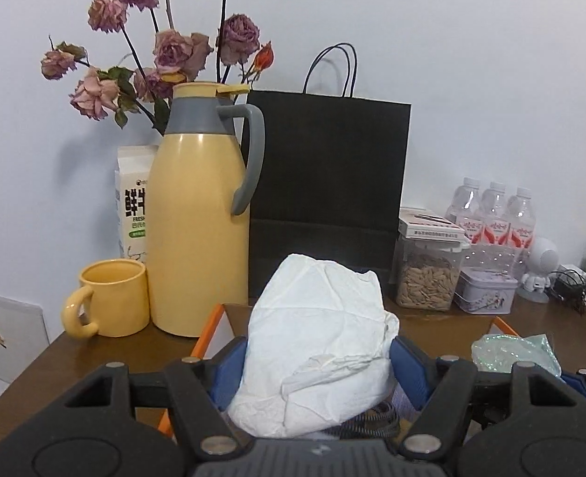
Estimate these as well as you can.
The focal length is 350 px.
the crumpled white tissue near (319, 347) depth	14 cm
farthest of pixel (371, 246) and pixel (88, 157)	pixel (88, 157)
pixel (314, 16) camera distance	55 cm
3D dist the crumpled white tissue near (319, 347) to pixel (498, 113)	66 cm
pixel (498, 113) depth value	58 cm
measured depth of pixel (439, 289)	53 cm
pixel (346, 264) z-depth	54 cm
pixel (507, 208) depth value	61 cm
